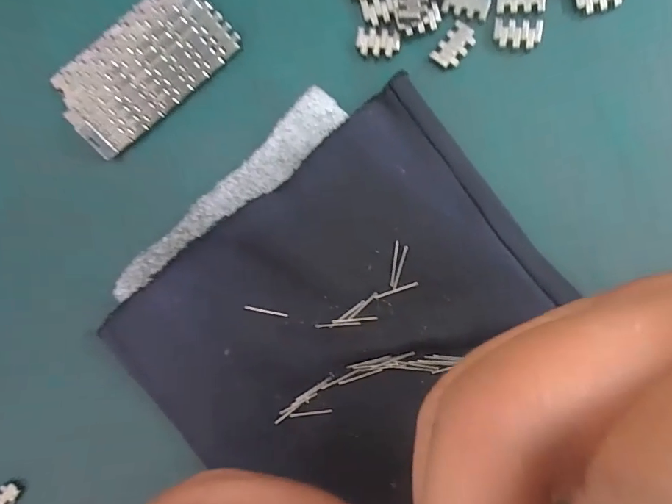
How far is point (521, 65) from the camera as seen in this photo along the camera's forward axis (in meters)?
0.190

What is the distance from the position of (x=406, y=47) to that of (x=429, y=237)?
3.48 inches

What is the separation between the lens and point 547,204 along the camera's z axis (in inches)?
7.48

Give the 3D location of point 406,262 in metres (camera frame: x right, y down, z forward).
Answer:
(0.030, 0.005, 0.189)

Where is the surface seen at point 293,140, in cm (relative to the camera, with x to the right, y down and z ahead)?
(-1.9, -5.0, 19.7)

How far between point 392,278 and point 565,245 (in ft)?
0.251

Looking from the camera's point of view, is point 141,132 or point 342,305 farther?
point 141,132

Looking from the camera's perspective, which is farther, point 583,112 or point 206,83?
point 206,83

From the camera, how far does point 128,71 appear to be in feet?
0.678

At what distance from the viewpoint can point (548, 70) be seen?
0.617ft

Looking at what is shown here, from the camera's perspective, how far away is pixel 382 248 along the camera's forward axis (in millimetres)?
190

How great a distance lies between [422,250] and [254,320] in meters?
0.081

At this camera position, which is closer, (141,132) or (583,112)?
(583,112)

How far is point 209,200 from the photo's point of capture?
20.4 cm

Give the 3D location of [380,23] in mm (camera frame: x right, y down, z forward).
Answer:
(20, -104, 198)

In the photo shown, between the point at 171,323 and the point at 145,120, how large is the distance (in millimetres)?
100

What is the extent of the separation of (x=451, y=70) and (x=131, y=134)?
0.509ft

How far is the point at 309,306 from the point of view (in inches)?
7.69

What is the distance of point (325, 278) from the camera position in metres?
0.194

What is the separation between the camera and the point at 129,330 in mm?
209

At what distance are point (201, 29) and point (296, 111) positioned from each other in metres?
0.060
